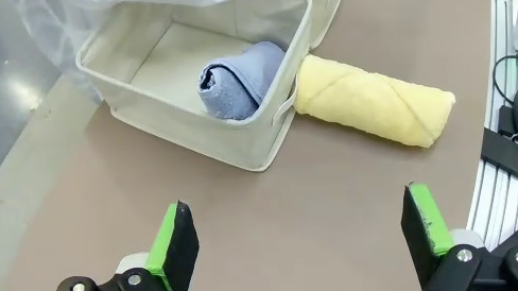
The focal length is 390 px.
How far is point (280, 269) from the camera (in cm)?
45.1
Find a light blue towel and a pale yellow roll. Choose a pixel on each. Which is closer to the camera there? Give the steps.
Light blue towel: at (234, 82), depth ≈ 40.7 cm
Pale yellow roll: at (408, 114), depth ≈ 47.9 cm
Compare the depths: 40.7 < 47.9
Closer to the camera: light blue towel
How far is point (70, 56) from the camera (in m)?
0.67
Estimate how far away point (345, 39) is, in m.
0.63
